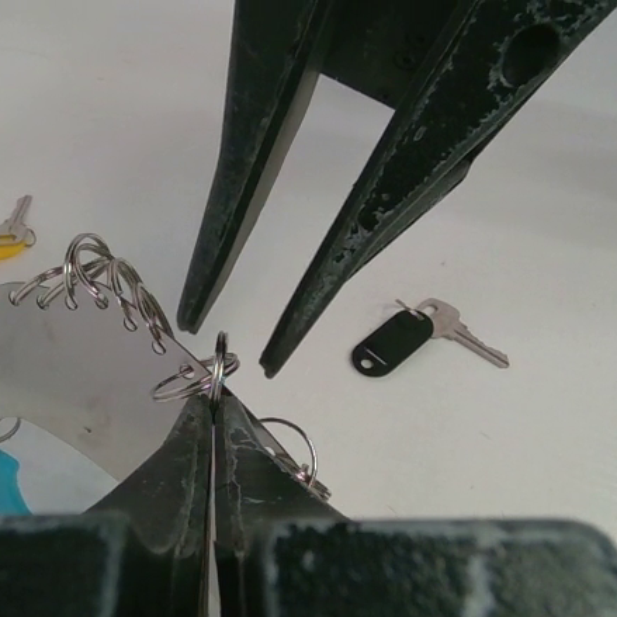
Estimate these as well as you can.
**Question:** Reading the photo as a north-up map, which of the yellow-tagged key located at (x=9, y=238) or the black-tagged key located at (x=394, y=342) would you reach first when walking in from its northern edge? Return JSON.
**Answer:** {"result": "the yellow-tagged key"}

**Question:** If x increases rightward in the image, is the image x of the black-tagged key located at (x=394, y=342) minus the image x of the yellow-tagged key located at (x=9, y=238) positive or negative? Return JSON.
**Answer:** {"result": "positive"}

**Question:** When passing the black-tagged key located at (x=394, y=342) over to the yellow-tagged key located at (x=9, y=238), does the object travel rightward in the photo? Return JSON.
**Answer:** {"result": "no"}

